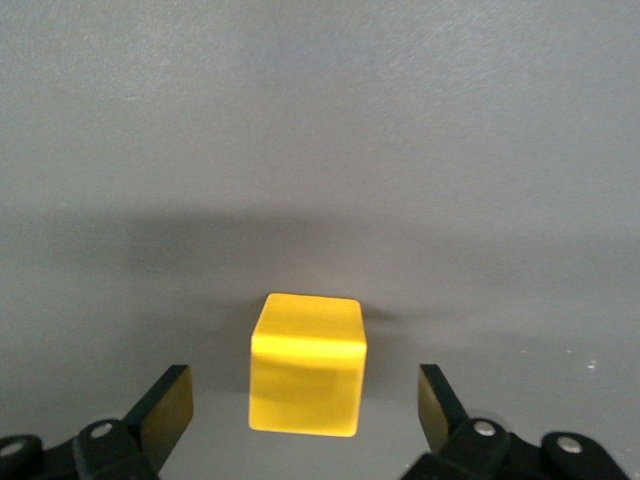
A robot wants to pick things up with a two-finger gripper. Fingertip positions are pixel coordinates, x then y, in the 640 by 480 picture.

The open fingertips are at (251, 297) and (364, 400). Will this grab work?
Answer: Yes

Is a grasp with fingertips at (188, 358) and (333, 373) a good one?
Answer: No

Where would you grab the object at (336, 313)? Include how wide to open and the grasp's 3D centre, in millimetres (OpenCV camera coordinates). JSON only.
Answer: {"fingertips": [[237, 346], [379, 358]], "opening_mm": 69, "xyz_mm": [-7, 54, 188]}

